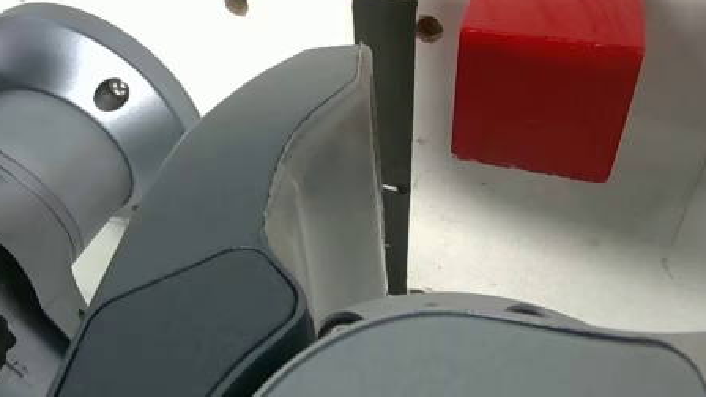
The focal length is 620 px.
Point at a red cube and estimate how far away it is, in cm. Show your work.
Position in the image: (552, 32)
Endpoints: (457, 61), (637, 77)
Size in pixels = sqrt((637 - 457)^2 + (77 - 61)^2) = 181 px
Actual size: about 4.0 cm
Depth = focal length * actual size / size in pixels = 620 * 4.0 / 181 = 13.7 cm
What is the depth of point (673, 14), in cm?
16.2
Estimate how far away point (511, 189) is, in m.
0.217
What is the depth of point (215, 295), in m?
0.070
